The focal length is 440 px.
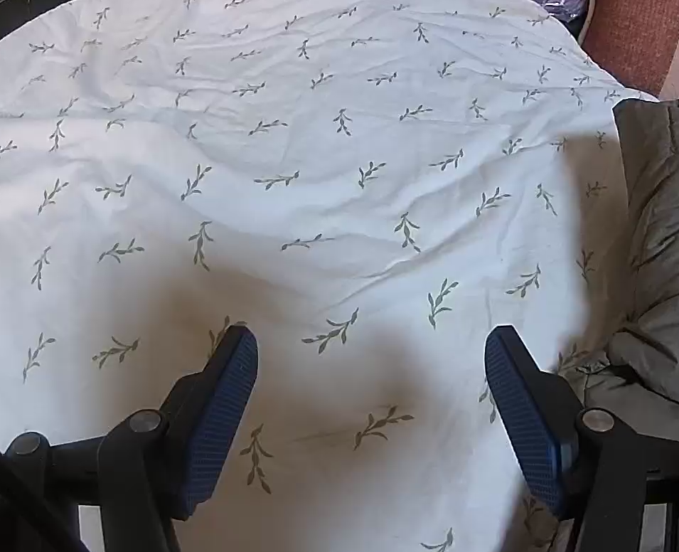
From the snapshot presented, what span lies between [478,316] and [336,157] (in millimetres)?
128

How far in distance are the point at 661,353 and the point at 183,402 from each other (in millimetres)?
187

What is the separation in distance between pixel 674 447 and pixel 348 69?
32.7cm

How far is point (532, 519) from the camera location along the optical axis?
15.2 cm

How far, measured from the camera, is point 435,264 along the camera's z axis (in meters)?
0.22

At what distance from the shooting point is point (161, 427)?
0.08 metres

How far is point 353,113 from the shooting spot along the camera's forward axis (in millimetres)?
285

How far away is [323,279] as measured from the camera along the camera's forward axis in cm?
20.9

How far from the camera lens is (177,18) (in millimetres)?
347

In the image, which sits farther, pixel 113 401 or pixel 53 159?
pixel 53 159

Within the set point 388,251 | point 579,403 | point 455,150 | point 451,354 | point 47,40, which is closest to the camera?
point 579,403

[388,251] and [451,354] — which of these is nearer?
[451,354]

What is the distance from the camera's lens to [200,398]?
0.09m

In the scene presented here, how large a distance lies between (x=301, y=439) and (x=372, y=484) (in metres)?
0.03

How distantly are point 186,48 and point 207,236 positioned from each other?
21.8 centimetres

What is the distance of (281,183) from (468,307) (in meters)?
0.12

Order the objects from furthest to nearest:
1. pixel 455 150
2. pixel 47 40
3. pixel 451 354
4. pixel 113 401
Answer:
pixel 47 40, pixel 455 150, pixel 451 354, pixel 113 401

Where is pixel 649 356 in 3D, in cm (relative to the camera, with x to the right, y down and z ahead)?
(13.6, 4.1, 15.7)

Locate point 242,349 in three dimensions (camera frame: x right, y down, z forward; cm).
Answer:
(-2.5, 1.9, 11.0)

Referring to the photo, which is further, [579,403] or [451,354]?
[451,354]

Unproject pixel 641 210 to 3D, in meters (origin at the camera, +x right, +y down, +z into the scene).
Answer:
(0.165, -0.031, 0.196)

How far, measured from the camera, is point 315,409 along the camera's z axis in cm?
17.4

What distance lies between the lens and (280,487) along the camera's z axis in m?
0.15
